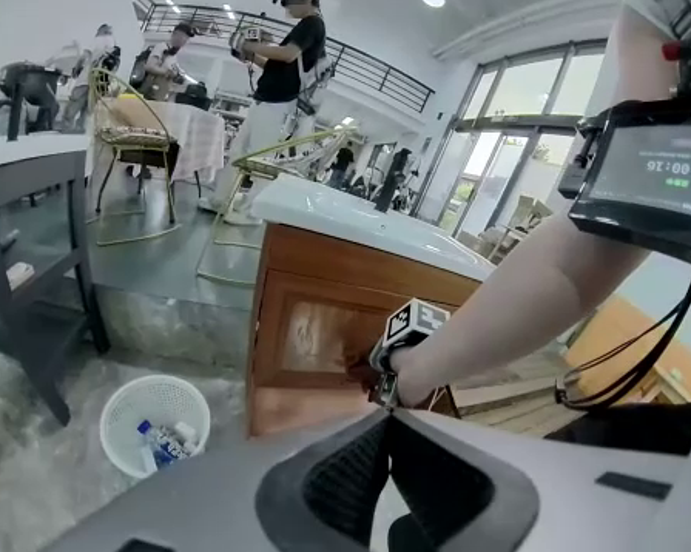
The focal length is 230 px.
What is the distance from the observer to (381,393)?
1.039 feet

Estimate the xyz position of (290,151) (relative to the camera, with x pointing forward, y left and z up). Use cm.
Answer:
(78.8, 20.2, 43.9)

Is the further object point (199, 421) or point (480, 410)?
point (480, 410)

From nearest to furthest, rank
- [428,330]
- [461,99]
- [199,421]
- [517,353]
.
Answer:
[517,353] < [428,330] < [199,421] < [461,99]

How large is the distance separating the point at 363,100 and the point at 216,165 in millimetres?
4786

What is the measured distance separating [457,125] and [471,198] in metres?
1.977

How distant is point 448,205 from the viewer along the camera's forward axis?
13.843 ft

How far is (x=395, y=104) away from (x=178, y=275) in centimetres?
604.2

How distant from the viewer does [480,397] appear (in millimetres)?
881

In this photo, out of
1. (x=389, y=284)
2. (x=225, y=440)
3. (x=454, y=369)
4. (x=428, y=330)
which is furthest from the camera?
(x=225, y=440)

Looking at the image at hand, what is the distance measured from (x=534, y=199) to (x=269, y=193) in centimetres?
270.2

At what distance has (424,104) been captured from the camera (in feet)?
16.241

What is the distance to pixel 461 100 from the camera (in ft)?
13.193

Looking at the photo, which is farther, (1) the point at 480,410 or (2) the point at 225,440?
(1) the point at 480,410

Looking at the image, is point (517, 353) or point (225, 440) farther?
point (225, 440)

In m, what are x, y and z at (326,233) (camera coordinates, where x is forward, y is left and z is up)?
(0.346, 0.029, 0.063)

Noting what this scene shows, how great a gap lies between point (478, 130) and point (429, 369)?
5134mm

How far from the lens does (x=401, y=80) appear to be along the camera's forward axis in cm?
464.6

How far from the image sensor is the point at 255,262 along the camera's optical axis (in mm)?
1128

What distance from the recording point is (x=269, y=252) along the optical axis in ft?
1.121

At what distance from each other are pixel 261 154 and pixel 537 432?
182.0cm

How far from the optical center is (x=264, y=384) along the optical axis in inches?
18.44

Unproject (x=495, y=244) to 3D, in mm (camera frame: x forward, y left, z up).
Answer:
(2284, -1674, 386)
